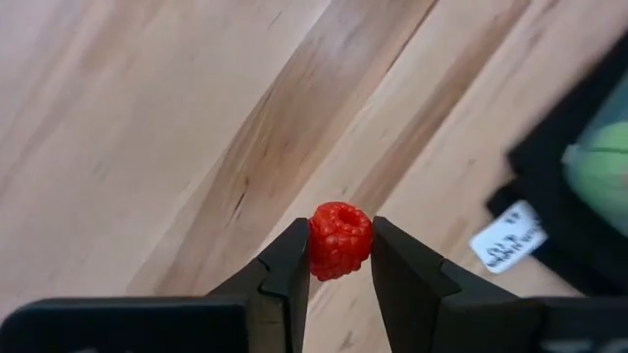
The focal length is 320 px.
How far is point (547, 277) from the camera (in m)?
0.224
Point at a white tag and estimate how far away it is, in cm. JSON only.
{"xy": [511, 238], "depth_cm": 20.5}
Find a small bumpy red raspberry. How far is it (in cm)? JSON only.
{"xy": [340, 226], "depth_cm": 10.0}
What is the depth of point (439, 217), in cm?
19.6
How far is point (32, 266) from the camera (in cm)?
15.1
